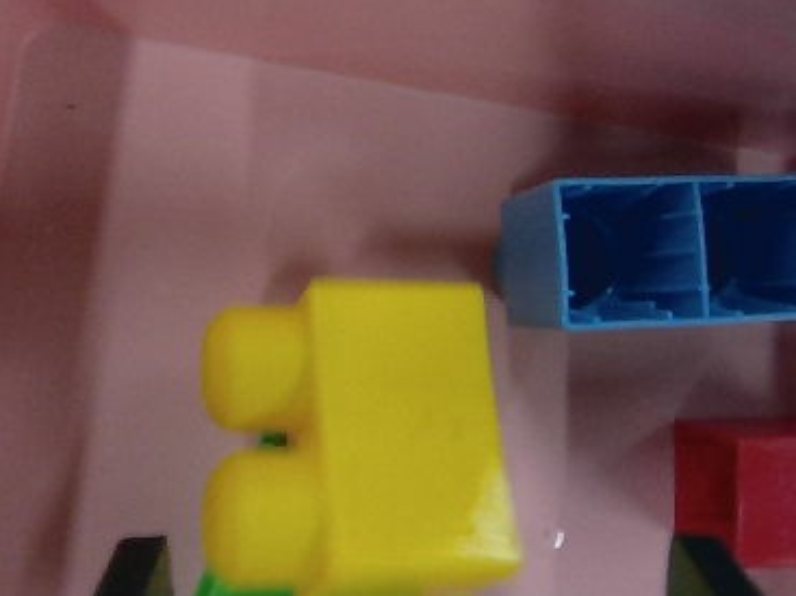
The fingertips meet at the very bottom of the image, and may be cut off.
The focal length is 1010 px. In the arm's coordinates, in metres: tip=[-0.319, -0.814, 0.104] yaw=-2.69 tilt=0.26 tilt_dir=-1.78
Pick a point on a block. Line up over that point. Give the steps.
Block: at (380, 506)
Going straight down, the gripper lands at: (392, 525)
Offset right in the image ≈ -0.002 m
Offset up in the image ≈ 0.003 m
Image right, in the arm's axes = (cos(yaw), sin(yaw)) = (cos(-2.69), sin(-2.69)) = (-0.900, -0.436)
Image up, in the arm's axes = (-sin(yaw), cos(yaw)) = (0.436, -0.900)
Move = offset right · image right + offset up · image up = -0.002 · (-0.900, -0.436) + 0.003 · (0.436, -0.900) = (0.003, -0.002) m
New position = tip + move = (-0.319, -0.814) + (0.003, -0.002) = (-0.316, -0.816) m
Distance to move = √(0.003² + (-0.002)²) = 0.004 m
Lined up before the move (within 0.02 m)? 0.004 < 0.02, so yes
